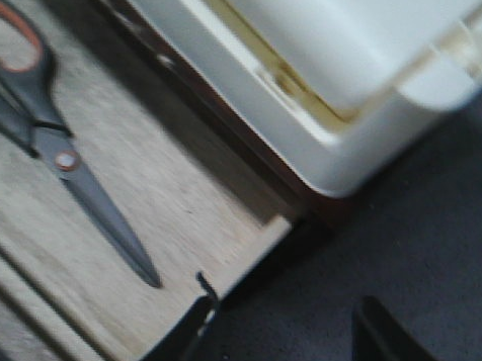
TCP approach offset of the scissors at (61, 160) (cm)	14.9
